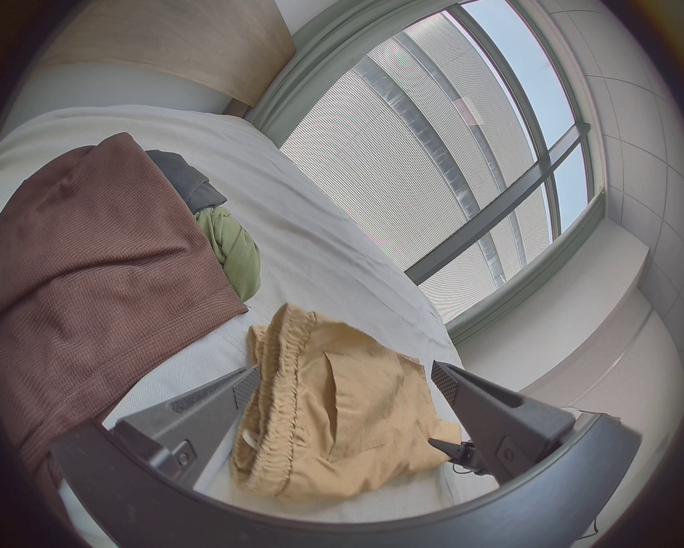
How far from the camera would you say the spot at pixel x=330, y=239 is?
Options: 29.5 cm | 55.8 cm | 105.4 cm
55.8 cm

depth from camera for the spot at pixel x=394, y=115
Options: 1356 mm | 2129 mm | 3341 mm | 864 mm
864 mm

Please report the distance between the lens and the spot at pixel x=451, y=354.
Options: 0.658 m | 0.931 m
0.931 m

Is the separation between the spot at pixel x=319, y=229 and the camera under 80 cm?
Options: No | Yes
Yes

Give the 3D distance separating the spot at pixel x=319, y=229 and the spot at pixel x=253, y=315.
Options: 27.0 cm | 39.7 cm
39.7 cm

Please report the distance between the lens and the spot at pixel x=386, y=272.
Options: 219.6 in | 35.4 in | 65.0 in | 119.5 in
35.4 in

